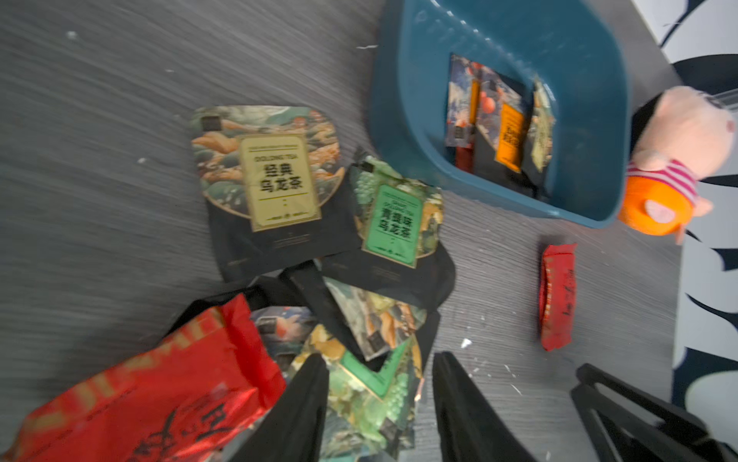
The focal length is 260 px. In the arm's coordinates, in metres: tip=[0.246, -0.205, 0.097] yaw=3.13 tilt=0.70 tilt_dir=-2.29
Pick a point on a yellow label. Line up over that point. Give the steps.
Yellow label: pixel (278, 177)
Where the gripper would land: (325, 324)
Offset right in the picture ≈ -0.025 m
Offset up in the picture ≈ 0.079 m
Picture right, in the arm's axes = (cos(yaw), sin(yaw)) = (cos(3.13), sin(3.13)) = (-1.000, 0.012)
Picture up, in the arm's axes = (-sin(yaw), cos(yaw)) = (-0.012, -1.000)
Move = offset right · picture right + offset up · picture up = -0.025 · (-1.000, 0.012) + 0.079 · (-0.012, -1.000) = (0.024, -0.079) m
Goal = tip + move = (0.246, -0.205) + (0.024, -0.079) = (0.270, -0.284) m
Distance to move = √(0.024² + (-0.079)²) = 0.083 m
Lined up to begin with (within 0.02 m)? 0.083 ≥ 0.02, so no
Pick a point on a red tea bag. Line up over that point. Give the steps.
Red tea bag: pixel (557, 294)
Where the gripper would land: (325, 324)
Offset right in the picture ≈ 0.255 m
Offset up in the picture ≈ -0.012 m (measured in the arm's xy plane; from this camera angle, the point appears above the landing spot)
Picture right, in the arm's axes = (cos(yaw), sin(yaw)) = (cos(3.13), sin(3.13)) = (-1.000, 0.012)
Picture up, in the arm's axes = (-sin(yaw), cos(yaw)) = (-0.012, -1.000)
Move = offset right · picture right + offset up · picture up = 0.255 · (-1.000, 0.012) + (-0.012) · (-0.012, -1.000) = (-0.255, 0.015) m
Goal = tip + move = (0.246, -0.205) + (-0.255, 0.015) = (-0.009, -0.190) m
Distance to move = √((-0.255)² + 0.015²) = 0.255 m
Lined up to begin with (within 0.02 m)? 0.255 ≥ 0.02, so no
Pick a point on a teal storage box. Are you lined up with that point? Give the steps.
Teal storage box: pixel (549, 39)
Where the gripper would land: (325, 324)
Offset right in the picture ≈ 0.203 m
Offset up in the picture ≈ 0.211 m
Picture right, in the arm's axes = (cos(yaw), sin(yaw)) = (cos(3.13), sin(3.13)) = (-1.000, 0.012)
Picture up, in the arm's axes = (-sin(yaw), cos(yaw)) = (-0.012, -1.000)
Move = offset right · picture right + offset up · picture up = 0.203 · (-1.000, 0.012) + 0.211 · (-0.012, -1.000) = (-0.206, -0.209) m
Goal = tip + move = (0.246, -0.205) + (-0.206, -0.209) = (0.040, -0.414) m
Distance to move = √((-0.206)² + (-0.209)²) = 0.293 m
Lined up (within 0.02 m)? 0.293 ≥ 0.02, so no
